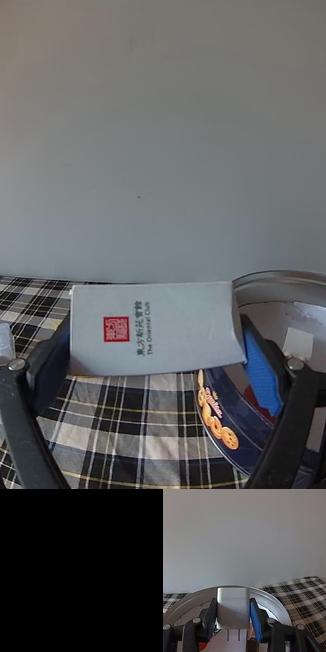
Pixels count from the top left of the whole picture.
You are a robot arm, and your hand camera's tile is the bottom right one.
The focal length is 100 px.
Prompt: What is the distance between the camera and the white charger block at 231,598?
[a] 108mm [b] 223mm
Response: [a] 108mm

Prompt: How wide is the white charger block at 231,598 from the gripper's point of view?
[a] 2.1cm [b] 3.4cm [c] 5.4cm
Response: [b] 3.4cm

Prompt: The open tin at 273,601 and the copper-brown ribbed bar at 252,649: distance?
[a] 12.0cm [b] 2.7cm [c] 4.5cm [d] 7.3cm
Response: [a] 12.0cm

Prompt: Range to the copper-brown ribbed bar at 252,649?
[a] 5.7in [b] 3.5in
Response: [a] 5.7in

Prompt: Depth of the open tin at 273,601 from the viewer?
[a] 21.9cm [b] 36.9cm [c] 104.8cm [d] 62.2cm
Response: [a] 21.9cm

